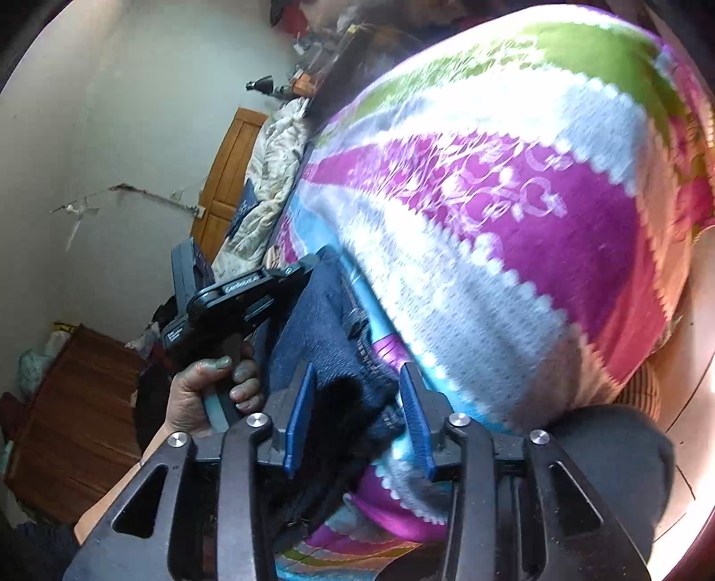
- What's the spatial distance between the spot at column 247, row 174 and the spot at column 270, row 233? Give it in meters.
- approximately 0.564 meters
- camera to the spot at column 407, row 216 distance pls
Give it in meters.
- approximately 0.176 meters
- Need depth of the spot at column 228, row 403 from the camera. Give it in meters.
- approximately 0.189 meters
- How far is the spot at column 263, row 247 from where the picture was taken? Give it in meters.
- approximately 1.412 meters
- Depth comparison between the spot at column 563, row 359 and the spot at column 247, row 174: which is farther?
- the spot at column 247, row 174
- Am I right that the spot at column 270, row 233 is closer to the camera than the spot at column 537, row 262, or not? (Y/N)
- N
